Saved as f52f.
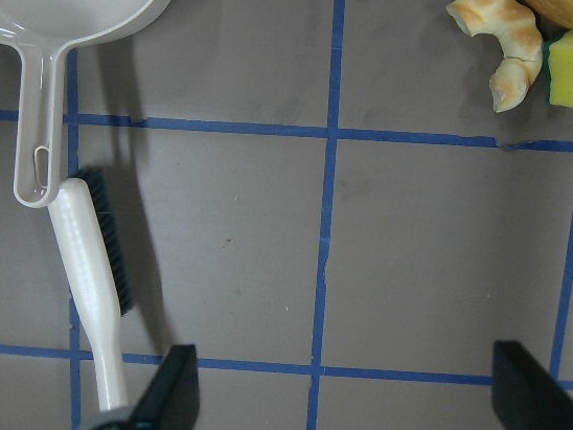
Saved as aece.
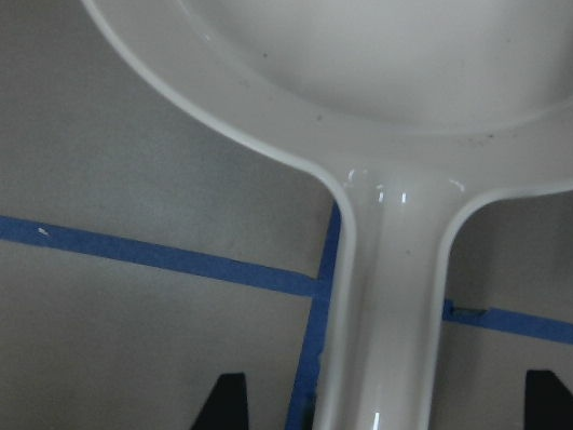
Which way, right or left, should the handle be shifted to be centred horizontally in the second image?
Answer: Left.
